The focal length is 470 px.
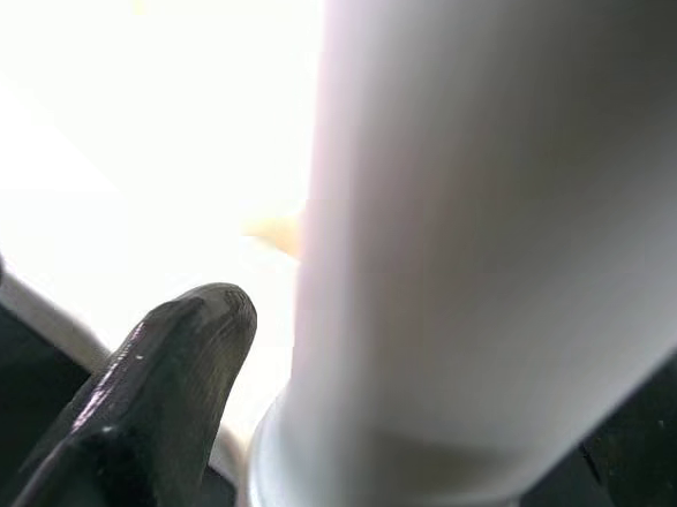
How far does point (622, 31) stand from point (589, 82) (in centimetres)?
1.3

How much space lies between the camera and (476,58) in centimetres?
6.2

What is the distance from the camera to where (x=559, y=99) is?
7.5 centimetres

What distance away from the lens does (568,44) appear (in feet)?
0.196

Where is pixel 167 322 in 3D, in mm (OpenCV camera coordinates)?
(-26, 10, 72)

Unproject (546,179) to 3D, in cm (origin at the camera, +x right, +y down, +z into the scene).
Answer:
(3.5, -1.2, 7.7)

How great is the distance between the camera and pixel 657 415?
67 millimetres

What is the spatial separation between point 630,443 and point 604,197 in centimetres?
3.8

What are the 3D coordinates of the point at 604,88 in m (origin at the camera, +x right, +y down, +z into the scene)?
(0.039, -0.024, 0.068)

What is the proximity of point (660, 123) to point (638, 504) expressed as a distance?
0.184 ft

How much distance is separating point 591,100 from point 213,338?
0.070 meters

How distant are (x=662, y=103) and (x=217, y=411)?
7.9cm

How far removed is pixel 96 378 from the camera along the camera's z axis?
6.5cm

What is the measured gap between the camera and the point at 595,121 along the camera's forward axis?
0.074 meters

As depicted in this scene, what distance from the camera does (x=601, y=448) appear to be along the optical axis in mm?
74

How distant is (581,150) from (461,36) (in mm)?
30

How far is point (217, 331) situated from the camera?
0.077 metres

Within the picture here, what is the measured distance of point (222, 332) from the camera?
0.256 feet
